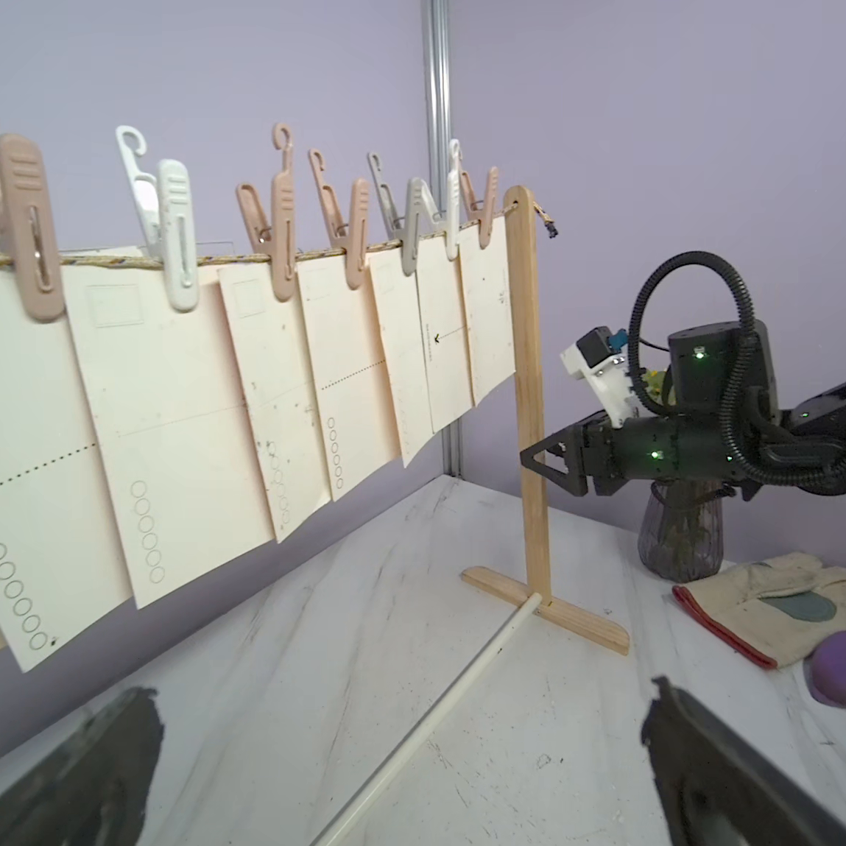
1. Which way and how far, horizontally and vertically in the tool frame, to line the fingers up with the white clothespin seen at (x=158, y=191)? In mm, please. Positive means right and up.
[-99, 80]
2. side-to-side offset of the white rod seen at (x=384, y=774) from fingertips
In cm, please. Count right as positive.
-2.3
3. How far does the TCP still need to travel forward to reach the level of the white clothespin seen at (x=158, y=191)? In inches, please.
6.0
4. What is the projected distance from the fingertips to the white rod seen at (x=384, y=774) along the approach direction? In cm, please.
20.9
